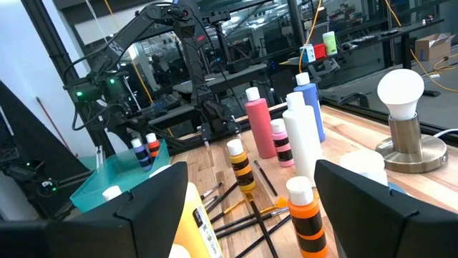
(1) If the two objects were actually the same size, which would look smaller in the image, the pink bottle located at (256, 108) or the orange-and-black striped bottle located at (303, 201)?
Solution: The pink bottle
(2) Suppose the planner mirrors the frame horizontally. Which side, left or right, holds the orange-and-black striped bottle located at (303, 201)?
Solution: Left
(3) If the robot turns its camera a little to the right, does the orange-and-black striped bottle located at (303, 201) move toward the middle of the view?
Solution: Yes
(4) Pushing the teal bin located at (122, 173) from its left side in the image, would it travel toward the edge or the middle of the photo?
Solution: The middle
